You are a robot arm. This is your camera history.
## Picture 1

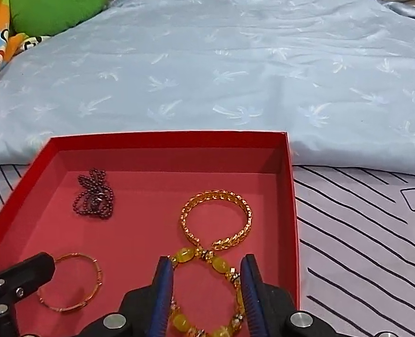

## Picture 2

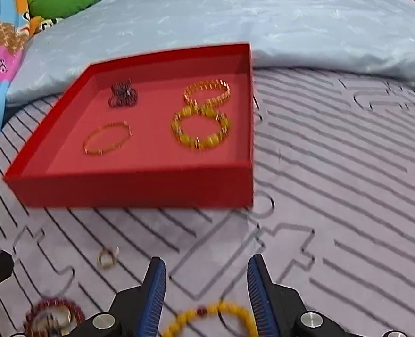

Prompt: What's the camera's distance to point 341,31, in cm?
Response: 42.4 centimetres

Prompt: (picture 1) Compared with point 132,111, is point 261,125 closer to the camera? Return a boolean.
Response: true

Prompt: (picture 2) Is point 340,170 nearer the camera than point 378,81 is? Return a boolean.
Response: true

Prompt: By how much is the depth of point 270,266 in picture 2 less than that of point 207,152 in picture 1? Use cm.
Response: 7.0 centimetres

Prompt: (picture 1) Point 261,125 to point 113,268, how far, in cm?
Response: 18.7 centimetres

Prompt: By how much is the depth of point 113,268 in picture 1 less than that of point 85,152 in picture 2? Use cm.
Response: 10.8 centimetres

